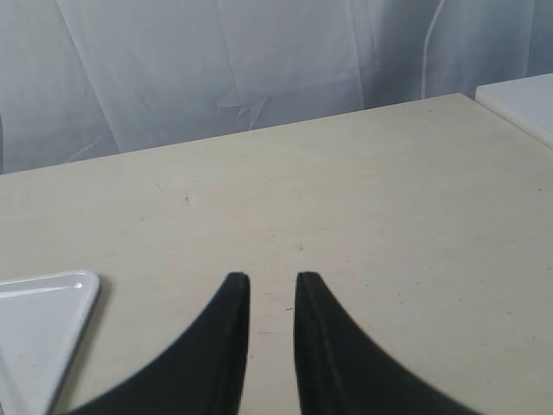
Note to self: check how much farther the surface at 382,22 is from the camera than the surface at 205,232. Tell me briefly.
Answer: Roughly 25.3 centimeters farther from the camera.
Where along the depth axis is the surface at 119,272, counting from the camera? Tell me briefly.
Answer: I'd say 43.3 centimeters.
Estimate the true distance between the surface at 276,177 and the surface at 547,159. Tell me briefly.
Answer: About 31.7 centimeters apart.
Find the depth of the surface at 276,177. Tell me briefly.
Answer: Estimated at 55.3 centimeters.
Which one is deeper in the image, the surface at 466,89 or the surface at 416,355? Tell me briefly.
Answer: Probably the surface at 466,89.
